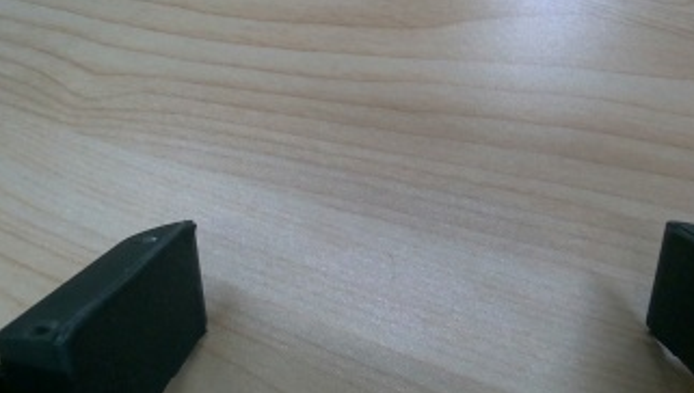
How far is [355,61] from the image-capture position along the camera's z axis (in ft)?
0.43

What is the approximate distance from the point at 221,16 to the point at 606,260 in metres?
0.12

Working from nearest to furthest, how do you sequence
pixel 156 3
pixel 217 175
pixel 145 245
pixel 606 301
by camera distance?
pixel 145 245, pixel 606 301, pixel 217 175, pixel 156 3

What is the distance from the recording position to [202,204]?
0.11 meters

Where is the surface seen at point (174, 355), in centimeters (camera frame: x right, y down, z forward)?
(-2.7, 2.5, 7.6)

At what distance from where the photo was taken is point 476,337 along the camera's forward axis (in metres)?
0.09

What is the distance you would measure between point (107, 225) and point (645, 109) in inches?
5.41

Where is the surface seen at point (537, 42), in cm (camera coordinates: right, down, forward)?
(5.5, -4.5, 13.3)

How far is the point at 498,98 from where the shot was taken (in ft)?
0.41

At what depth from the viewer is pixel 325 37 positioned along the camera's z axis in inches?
5.39

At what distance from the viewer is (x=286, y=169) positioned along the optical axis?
11.6 centimetres

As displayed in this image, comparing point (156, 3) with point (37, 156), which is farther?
point (156, 3)

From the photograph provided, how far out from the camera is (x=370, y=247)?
0.10 metres

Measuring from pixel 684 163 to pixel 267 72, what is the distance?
0.364 feet

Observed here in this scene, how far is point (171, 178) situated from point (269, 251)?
3.2cm

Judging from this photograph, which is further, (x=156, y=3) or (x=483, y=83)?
(x=156, y=3)

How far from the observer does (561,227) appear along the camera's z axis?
0.342 ft

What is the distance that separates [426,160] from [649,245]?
2.15 inches

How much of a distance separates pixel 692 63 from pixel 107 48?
166mm

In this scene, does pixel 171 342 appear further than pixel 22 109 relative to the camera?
No

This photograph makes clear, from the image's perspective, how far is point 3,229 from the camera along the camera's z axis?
11.2 centimetres

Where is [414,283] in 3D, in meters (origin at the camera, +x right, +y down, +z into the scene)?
(0.014, 0.019, 0.100)

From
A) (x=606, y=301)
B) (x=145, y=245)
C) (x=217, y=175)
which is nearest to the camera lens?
(x=145, y=245)
